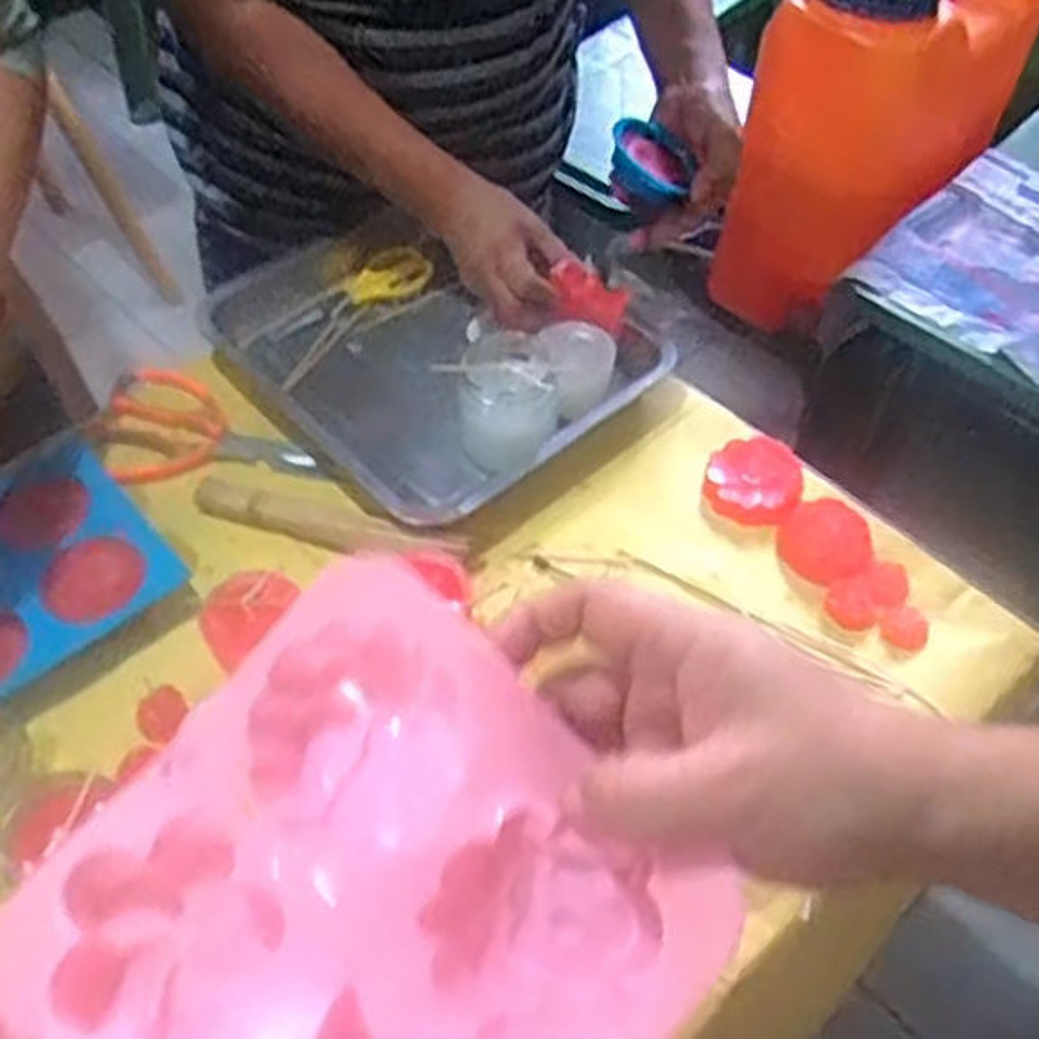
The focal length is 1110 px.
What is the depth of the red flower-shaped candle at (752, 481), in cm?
78.1
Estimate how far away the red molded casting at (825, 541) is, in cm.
75.1
